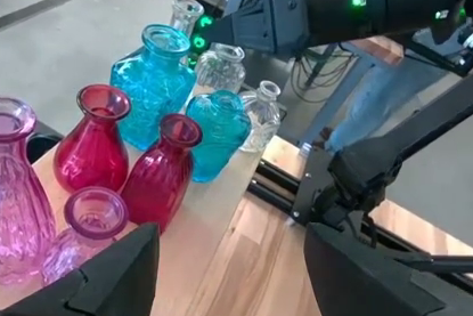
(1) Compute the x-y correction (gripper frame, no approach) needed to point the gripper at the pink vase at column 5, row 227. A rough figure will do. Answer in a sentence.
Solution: The in-plane displacement from the gripper axis to the pink vase at column 5, row 227 amounts to 14 centimetres to the left and 6 centimetres down.
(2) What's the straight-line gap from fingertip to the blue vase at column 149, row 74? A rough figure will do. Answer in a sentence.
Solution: The gap between the jaw tips and the blue vase at column 149, row 74 is about 27 centimetres.
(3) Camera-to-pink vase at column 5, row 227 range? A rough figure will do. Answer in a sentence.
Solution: In this image, the depth of the pink vase at column 5, row 227 is roughly 24 centimetres.
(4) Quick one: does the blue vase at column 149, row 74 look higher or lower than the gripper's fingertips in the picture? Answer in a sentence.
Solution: The blue vase at column 149, row 74 is higher in the picture.
